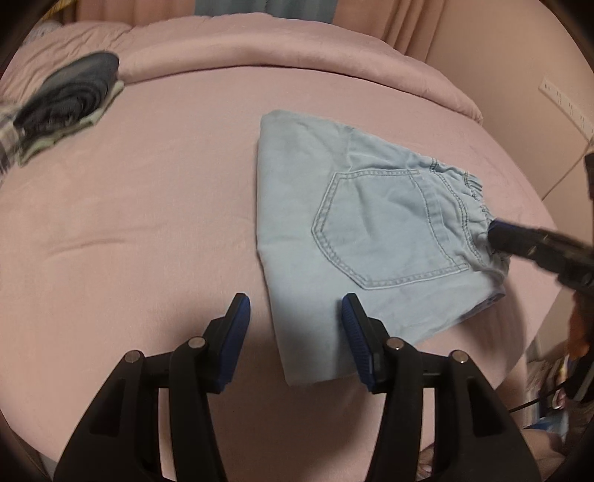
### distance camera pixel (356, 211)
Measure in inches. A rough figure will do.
6

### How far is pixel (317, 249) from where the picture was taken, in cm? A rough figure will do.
14

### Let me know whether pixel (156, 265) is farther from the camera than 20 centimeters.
no

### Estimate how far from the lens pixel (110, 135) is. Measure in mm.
203

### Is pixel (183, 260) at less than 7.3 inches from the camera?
yes

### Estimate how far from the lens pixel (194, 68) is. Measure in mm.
343

